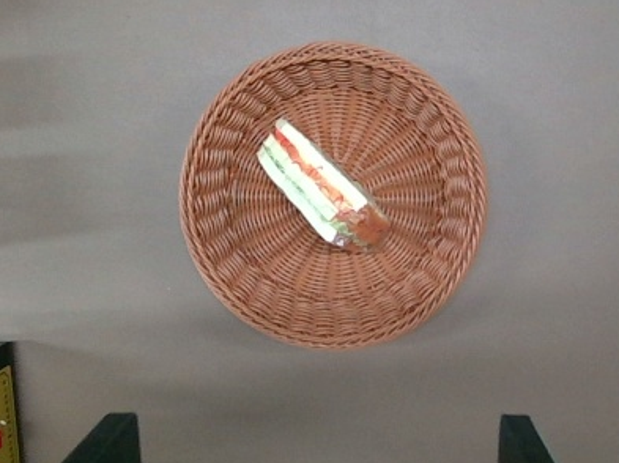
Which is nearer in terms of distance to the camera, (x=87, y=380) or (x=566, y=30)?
(x=566, y=30)

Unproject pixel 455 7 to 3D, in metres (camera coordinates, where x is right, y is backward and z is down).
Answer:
(0.149, -0.608, -0.229)

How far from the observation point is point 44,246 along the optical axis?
0.670 m

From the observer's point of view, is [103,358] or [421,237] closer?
[421,237]

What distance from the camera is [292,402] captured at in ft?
2.190

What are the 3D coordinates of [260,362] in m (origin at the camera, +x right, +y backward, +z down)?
(-0.051, -0.665, 0.141)

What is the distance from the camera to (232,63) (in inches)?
24.92

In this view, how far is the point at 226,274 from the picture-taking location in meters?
0.618

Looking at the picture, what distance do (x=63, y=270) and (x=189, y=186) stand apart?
0.183 metres

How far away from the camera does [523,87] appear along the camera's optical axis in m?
0.611

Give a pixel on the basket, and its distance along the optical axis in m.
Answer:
(240,268), 0.632 m

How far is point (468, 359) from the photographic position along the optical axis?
647 mm

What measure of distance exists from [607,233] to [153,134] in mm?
487

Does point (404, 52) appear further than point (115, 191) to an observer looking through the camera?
No

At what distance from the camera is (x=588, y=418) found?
2.109 ft

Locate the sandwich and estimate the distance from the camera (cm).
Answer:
(318,186), 53.8 cm

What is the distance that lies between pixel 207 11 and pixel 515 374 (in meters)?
0.499

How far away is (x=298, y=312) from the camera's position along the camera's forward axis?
24.60 inches

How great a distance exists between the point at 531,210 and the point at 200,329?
373mm
